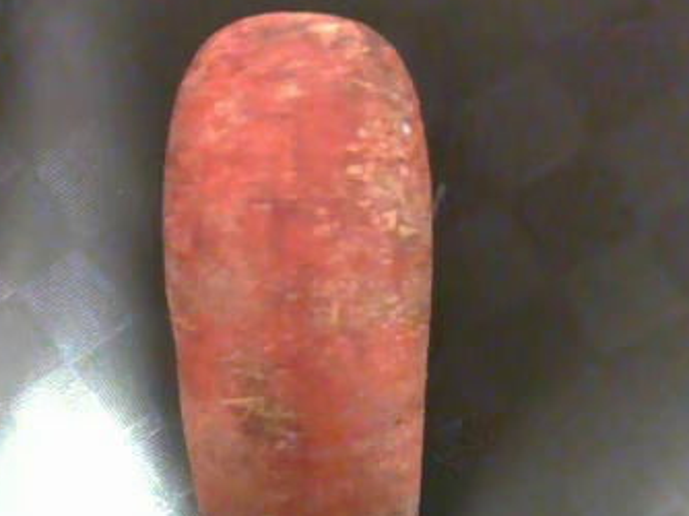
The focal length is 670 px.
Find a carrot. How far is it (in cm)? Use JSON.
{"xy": [293, 166], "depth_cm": 6.5}
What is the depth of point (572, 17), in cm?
7.9
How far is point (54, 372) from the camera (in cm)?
9.6
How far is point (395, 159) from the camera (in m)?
0.068
